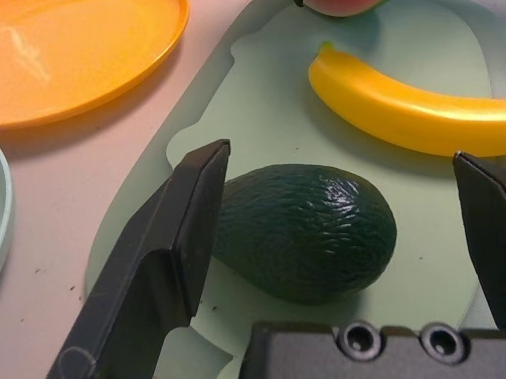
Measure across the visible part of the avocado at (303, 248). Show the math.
Physical size ≈ 5.3 cm
Opposite edges: (294, 301), (318, 165)
Size in the image = √((318 - 294)² + (301 - 165)²) = 138 px
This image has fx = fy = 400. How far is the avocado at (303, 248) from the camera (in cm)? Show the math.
Depth = focal length × physical size / size in the image = 400 × 5.3 / 138 = 15.4 cm
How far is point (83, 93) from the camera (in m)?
0.276
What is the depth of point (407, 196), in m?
0.216
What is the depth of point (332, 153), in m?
0.239
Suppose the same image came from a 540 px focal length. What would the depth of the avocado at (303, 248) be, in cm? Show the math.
Depth = focal length × physical size / size in the image = 540 × 5.3 / 138 = 20.7 cm
